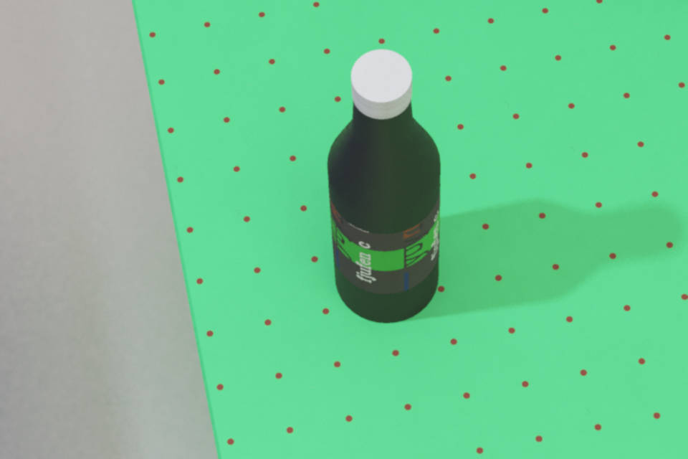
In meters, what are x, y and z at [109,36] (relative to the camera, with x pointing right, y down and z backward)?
(-0.211, -0.173, -2.243)

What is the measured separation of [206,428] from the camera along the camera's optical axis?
207.2cm

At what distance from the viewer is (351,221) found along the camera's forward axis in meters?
1.323

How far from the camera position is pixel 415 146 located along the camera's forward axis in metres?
1.284

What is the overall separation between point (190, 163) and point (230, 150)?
0.025 metres

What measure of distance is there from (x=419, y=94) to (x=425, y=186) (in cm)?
19.9

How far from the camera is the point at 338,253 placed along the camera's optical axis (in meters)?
1.379

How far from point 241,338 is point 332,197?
0.448 feet

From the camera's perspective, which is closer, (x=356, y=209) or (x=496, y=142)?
(x=356, y=209)

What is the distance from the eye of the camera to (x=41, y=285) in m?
2.134

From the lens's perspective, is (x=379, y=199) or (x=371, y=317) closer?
(x=379, y=199)

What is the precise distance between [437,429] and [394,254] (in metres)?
0.113

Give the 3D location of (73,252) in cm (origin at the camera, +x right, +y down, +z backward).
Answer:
(-23.3, 1.9, -214.8)

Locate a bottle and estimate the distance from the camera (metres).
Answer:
[384, 196], 1.295 metres

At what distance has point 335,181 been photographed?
4.293 ft

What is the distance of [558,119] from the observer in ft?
4.867

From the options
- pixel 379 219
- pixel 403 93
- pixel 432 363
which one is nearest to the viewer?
pixel 403 93

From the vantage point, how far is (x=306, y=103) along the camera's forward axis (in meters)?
1.493
